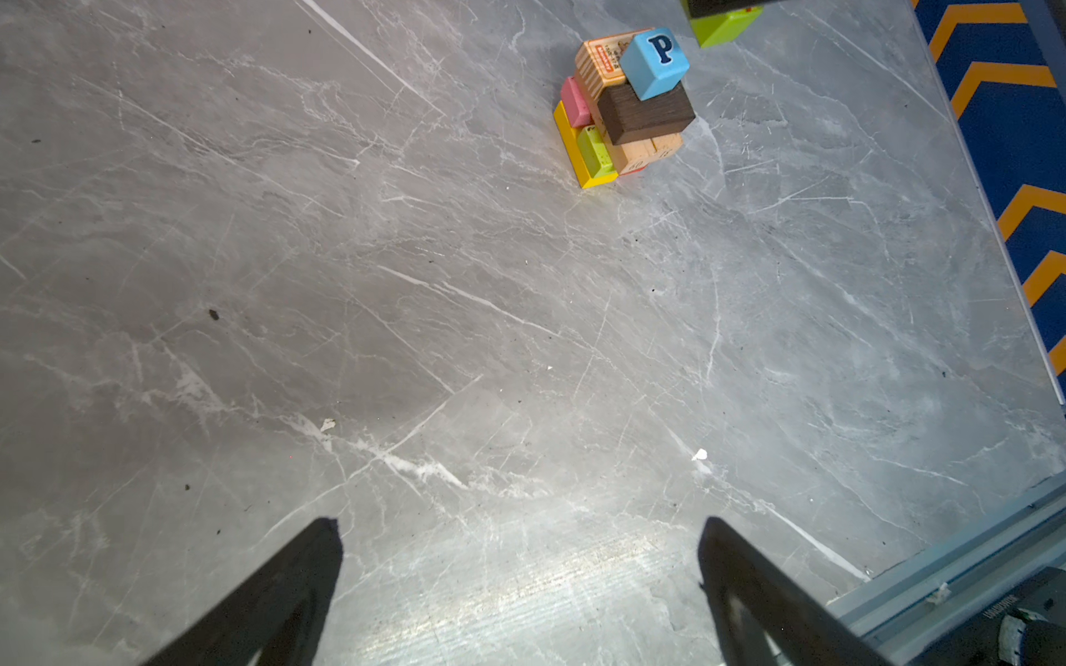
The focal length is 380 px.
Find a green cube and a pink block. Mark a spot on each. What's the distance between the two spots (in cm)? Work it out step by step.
Green cube: pixel (719, 29), depth: about 19.1 cm
Pink block: pixel (575, 105), depth: about 26.3 cm
Gap across the image: about 6.4 cm
Depth gap = 26.3 - 19.1 = 7.2 cm
Straight-line distance = sqrt(gap across the image^2 + depth gap^2) = sqrt(6.4^2 + 7.2^2) = 9.6 cm
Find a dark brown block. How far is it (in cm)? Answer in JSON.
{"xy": [634, 121], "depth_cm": 23.4}
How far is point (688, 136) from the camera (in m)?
0.326
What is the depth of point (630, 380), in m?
0.266
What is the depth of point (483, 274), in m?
0.251
